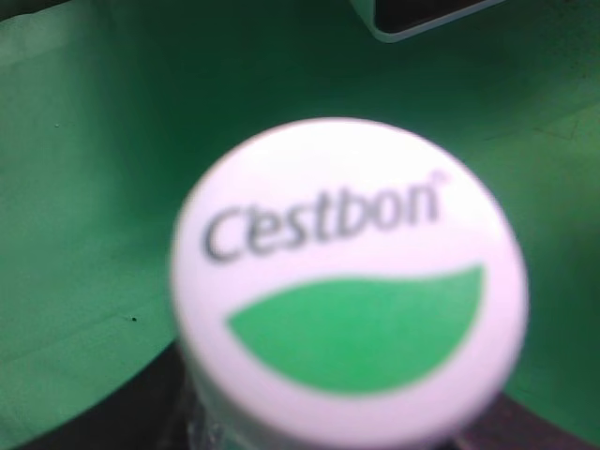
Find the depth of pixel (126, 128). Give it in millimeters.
466 mm.

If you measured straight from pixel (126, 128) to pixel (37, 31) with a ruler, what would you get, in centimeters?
18.7 cm.

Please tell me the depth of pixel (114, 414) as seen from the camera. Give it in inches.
2.7 in.

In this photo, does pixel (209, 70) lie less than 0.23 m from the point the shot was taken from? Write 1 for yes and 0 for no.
0

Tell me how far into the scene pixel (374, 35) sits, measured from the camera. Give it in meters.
0.484 m.

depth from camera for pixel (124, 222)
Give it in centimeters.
42.2 cm.

